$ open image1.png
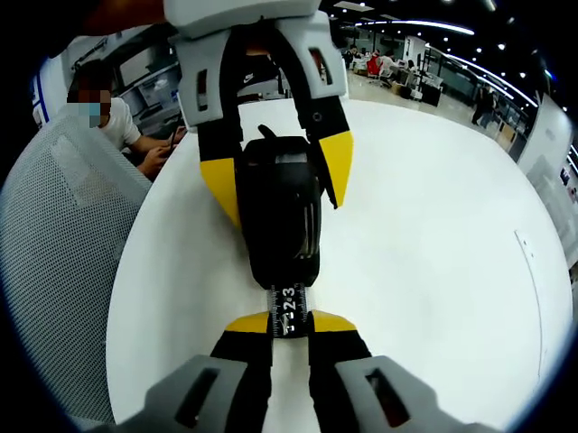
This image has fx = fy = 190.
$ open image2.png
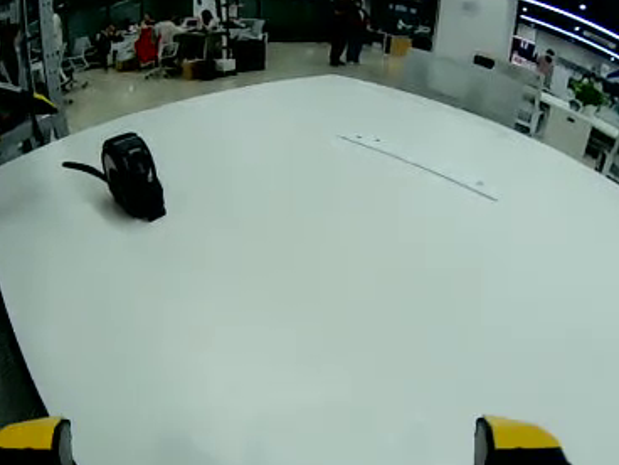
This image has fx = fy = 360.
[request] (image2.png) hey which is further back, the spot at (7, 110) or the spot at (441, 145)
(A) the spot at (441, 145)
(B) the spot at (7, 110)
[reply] A
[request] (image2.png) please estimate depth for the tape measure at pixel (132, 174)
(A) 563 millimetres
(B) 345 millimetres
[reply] B
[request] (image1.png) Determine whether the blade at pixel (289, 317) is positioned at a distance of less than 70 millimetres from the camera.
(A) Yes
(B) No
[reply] B
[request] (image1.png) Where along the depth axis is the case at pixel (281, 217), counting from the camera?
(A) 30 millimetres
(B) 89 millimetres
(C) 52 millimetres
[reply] B
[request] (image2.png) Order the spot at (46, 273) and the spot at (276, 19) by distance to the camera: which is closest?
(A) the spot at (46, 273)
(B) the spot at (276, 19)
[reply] A
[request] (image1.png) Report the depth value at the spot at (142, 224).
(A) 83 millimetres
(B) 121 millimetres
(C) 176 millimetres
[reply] C
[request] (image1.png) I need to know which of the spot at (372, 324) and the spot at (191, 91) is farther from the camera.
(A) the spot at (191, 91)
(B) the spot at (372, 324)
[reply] B
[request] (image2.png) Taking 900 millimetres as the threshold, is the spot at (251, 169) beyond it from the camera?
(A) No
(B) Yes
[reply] A
